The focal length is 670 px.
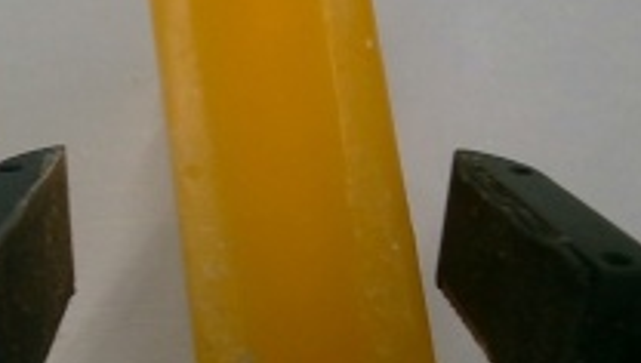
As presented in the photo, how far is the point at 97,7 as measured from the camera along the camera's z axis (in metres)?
0.152

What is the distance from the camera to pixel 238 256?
85 mm

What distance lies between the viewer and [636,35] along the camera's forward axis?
0.174 metres

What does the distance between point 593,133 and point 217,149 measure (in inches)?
4.34

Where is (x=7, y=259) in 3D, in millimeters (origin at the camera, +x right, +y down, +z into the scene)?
(-37, 9, 74)

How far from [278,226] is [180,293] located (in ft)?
0.218

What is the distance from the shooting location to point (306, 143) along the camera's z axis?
88mm

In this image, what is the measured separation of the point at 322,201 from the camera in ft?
0.286

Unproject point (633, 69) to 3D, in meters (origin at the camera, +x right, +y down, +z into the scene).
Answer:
(0.073, -0.026, 0.172)

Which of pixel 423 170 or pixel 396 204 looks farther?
pixel 423 170

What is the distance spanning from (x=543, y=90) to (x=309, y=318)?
10.8 centimetres

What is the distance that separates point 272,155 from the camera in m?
0.088

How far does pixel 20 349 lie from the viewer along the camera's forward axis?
78mm

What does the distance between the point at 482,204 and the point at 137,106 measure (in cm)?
8.5

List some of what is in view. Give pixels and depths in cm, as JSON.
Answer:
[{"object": "orange block", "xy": [297, 259], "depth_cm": 8.6}]

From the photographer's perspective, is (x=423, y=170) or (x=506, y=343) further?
(x=423, y=170)

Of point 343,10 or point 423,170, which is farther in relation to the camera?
point 423,170

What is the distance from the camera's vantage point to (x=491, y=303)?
0.316 feet
